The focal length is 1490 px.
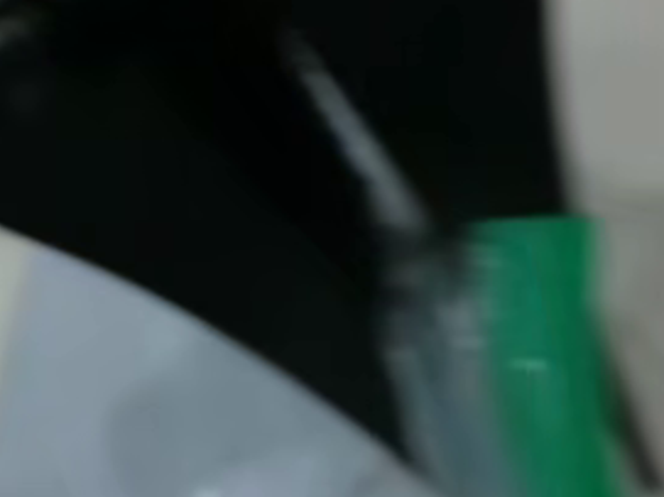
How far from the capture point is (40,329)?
1.057ft

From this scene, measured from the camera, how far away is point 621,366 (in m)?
0.29

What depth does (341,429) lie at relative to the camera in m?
0.30

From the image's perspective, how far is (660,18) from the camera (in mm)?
315

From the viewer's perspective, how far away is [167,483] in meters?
0.30

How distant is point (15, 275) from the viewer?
0.33m
